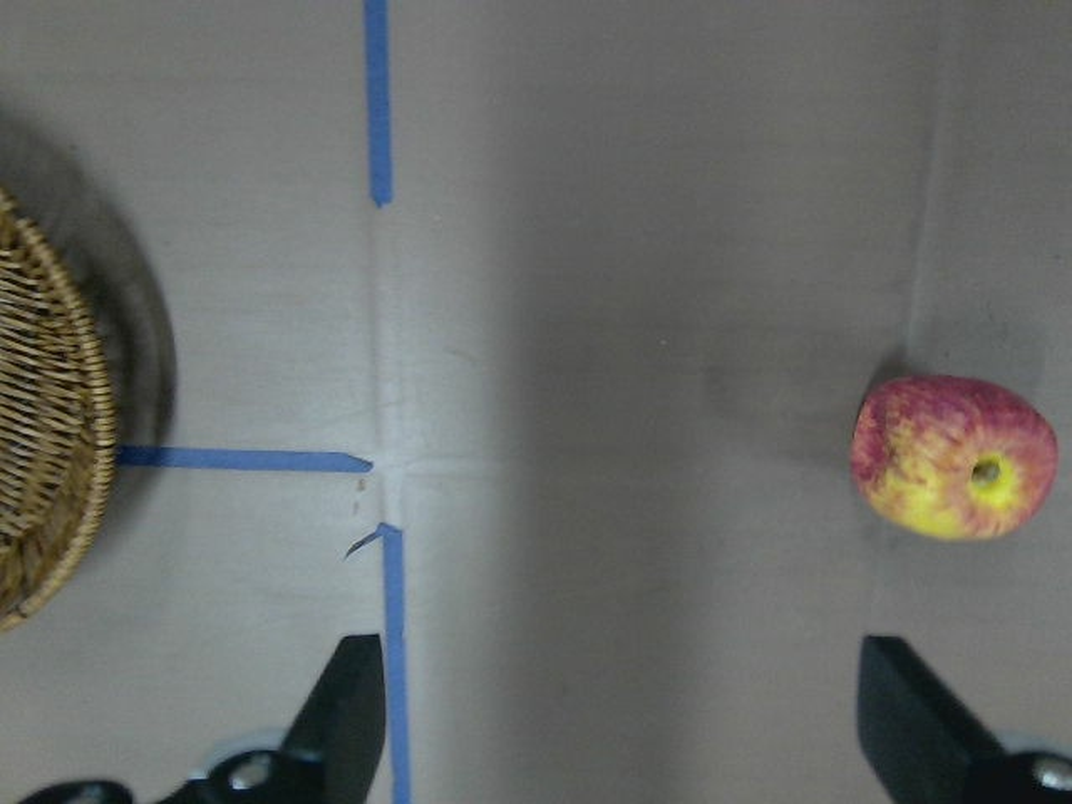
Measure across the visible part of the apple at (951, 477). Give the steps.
Actual size: about 6.8 cm
Edges: (945, 537), (962, 379)
Size in pixels = sqrt((962 - 945)^2 + (537 - 379)^2) = 159 px
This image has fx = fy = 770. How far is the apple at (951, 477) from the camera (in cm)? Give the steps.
Distance = focal length * actual size / size in pixels = 770 * 6.8 / 159 = 32.9 cm
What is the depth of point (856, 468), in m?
0.35
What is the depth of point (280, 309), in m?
0.37
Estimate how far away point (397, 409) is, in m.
0.38
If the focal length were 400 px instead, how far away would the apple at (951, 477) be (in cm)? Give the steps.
Distance = focal length * actual size / size in pixels = 400 * 6.8 / 159 = 17.1 cm
